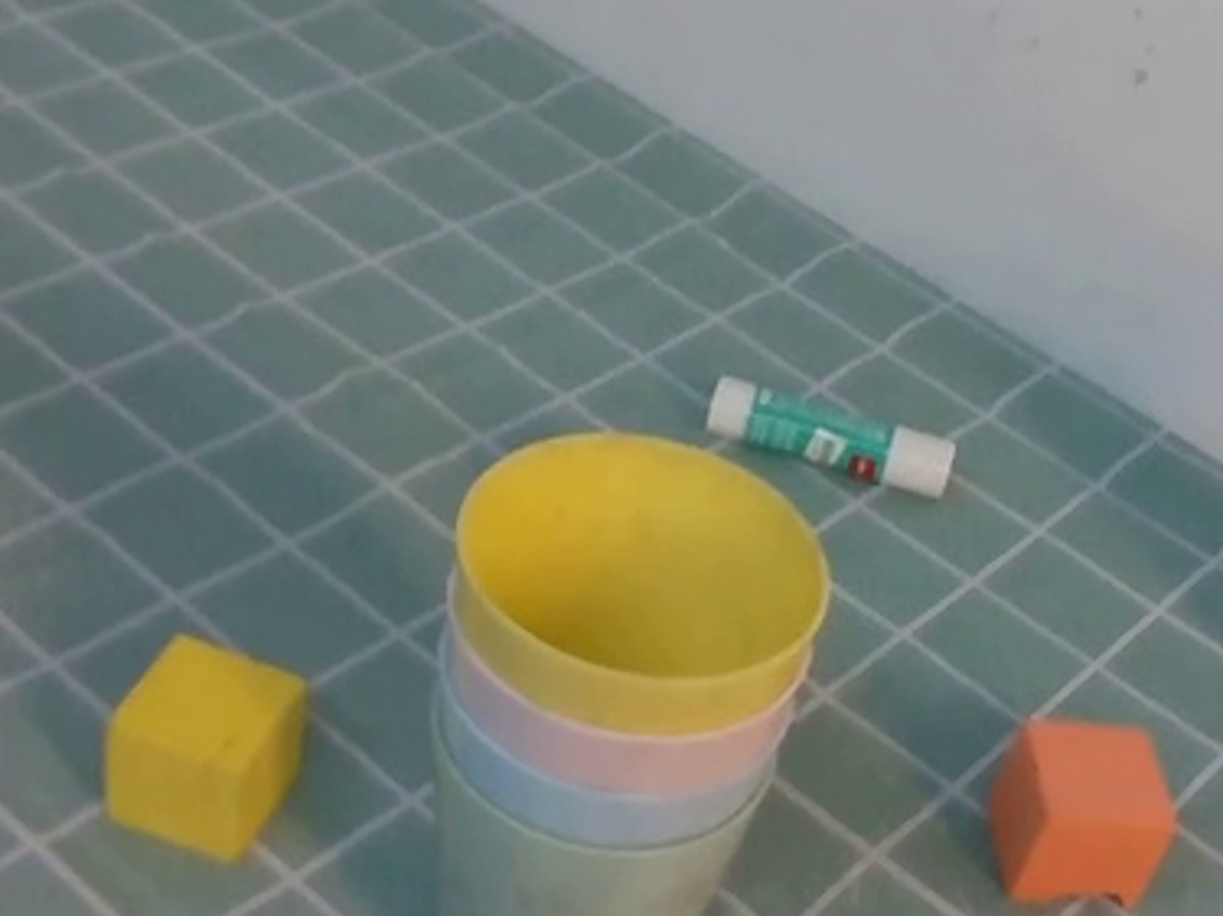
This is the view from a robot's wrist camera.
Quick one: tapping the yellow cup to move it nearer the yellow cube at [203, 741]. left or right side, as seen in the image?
right
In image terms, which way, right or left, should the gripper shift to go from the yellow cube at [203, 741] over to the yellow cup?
right
